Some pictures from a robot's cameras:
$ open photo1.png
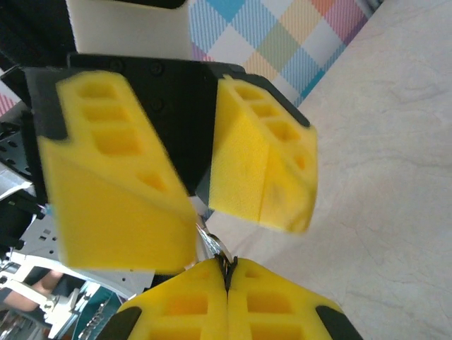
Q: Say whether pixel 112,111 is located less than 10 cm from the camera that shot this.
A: yes
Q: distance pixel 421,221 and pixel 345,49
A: about 50.1 cm
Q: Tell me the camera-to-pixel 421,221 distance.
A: about 32.0 cm
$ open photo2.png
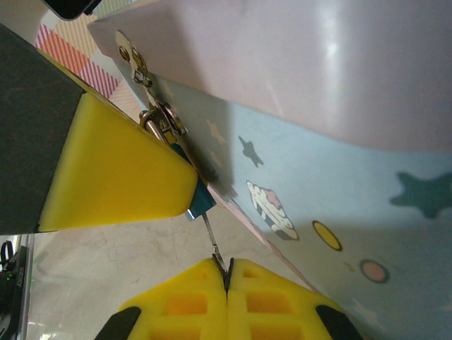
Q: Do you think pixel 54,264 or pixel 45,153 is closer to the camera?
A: pixel 45,153
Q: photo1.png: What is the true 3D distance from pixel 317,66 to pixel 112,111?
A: about 76.6 cm
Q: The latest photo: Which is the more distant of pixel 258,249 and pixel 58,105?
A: pixel 258,249
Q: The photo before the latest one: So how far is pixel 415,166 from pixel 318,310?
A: about 38.3 cm
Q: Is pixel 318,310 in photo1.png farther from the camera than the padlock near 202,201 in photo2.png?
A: no
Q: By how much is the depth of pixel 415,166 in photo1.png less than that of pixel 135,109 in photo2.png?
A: 9.7 cm
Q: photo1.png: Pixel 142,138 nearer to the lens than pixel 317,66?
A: yes
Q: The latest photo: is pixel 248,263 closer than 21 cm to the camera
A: yes
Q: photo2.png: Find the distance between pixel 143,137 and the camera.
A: about 8.1 cm
